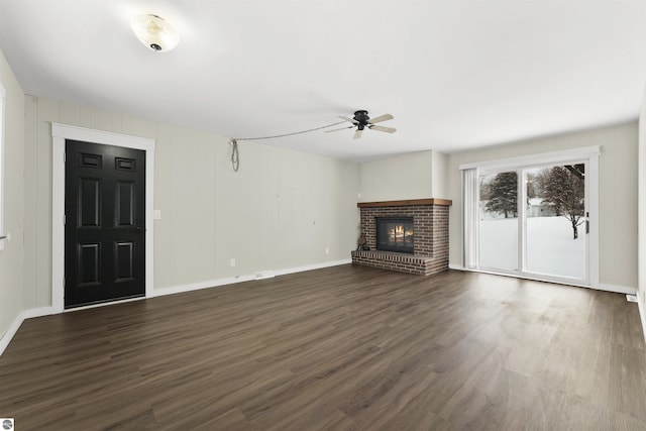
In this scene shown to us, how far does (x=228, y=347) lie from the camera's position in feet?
7.97

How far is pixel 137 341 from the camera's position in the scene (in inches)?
100

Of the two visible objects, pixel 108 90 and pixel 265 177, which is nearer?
pixel 108 90

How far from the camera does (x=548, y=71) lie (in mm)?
2594

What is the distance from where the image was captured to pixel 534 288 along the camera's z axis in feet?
14.3

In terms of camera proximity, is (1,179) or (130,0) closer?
(130,0)

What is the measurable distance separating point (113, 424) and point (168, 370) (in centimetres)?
53

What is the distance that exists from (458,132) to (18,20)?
16.0 feet

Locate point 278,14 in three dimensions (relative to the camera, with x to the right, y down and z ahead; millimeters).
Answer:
(-296, -1324, 1895)

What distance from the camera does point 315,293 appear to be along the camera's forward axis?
13.5 feet

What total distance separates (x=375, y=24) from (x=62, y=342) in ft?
12.0

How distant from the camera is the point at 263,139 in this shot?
194 inches

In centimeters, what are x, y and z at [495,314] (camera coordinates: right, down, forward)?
(192, 110, 321)

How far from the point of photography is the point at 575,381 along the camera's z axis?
193 cm

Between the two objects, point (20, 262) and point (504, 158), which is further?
point (504, 158)

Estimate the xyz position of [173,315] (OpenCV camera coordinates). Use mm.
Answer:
(-1674, 1116, 3211)

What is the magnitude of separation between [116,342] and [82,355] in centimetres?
25

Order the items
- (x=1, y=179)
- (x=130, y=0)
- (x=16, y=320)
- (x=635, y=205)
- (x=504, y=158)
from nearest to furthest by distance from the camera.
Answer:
1. (x=130, y=0)
2. (x=1, y=179)
3. (x=16, y=320)
4. (x=635, y=205)
5. (x=504, y=158)

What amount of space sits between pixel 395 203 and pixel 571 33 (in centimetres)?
421

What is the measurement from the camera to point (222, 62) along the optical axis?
247cm

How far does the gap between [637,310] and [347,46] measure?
14.2 ft

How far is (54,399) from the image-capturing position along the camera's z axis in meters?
1.75

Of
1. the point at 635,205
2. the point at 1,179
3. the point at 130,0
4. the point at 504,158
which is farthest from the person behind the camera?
the point at 504,158
